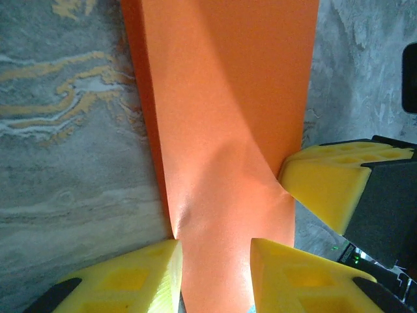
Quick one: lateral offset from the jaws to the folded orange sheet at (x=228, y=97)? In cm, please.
right 0.4 centimeters
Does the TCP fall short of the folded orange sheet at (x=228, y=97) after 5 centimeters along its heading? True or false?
false
